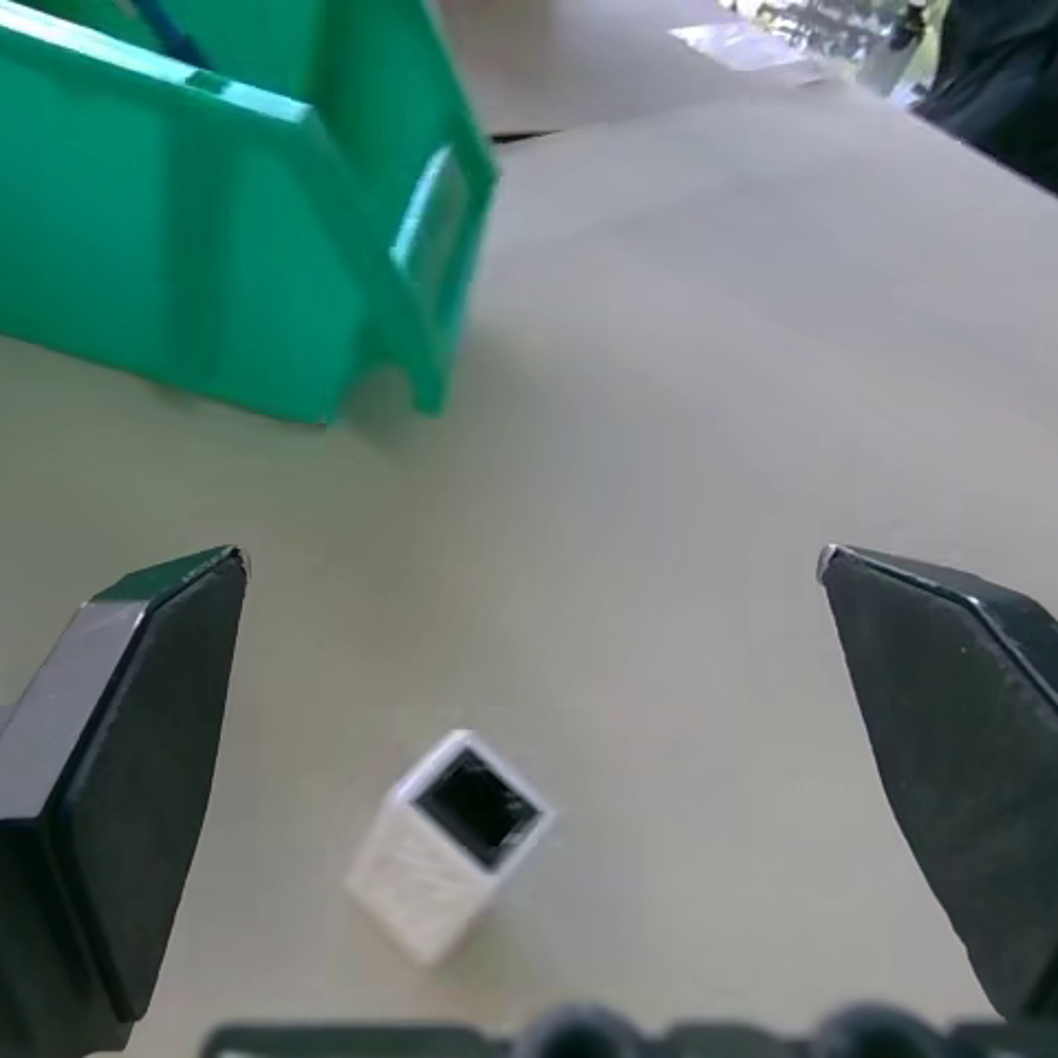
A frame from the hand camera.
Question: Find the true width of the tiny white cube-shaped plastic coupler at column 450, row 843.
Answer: I'd say 2.0 centimeters.

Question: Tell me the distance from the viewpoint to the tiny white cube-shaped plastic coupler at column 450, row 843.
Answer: It's about 12.2 centimeters away.

